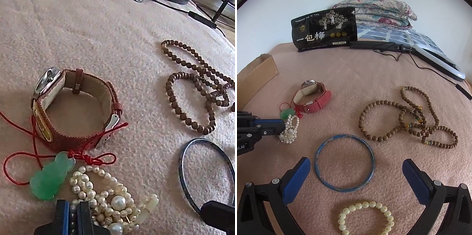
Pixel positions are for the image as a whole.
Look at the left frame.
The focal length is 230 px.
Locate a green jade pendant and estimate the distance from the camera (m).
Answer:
(50,181), 0.114 m

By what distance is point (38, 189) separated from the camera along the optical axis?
0.11 m

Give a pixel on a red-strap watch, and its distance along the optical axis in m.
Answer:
(73, 105), 0.159 m

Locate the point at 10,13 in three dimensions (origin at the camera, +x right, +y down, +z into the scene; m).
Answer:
(-0.105, -0.115, 0.206)

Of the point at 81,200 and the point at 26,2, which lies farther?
the point at 26,2

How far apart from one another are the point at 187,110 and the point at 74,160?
0.12 meters

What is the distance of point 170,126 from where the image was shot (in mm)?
183

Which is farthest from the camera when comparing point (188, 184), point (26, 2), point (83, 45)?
point (26, 2)

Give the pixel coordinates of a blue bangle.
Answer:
[209, 173]

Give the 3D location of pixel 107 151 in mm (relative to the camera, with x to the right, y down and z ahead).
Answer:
(-6, 22, 145)

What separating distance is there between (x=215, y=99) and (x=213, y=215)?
13.0cm

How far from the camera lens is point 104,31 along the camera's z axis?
0.789 ft

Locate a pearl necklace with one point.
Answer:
[107, 200]

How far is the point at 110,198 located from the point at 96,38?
161 mm

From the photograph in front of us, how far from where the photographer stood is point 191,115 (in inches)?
8.05

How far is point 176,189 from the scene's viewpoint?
0.487ft

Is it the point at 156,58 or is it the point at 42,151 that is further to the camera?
the point at 156,58

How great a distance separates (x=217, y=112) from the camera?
0.23 metres

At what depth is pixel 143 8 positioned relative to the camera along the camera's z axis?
33.7cm

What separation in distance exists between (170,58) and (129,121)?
0.13m

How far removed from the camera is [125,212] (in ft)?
0.39
